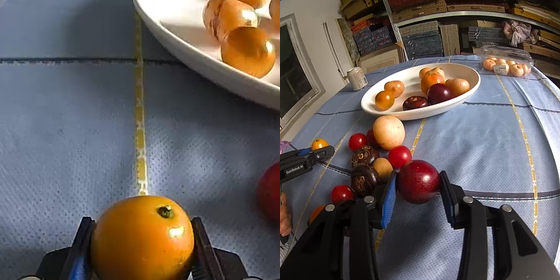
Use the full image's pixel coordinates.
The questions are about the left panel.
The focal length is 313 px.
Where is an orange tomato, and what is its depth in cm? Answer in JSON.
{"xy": [141, 248], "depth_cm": 9.3}
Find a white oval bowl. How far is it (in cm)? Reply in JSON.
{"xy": [177, 24], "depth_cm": 25.7}
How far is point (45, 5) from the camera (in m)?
0.28
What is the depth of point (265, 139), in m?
0.19
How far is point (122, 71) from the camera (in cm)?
21.8
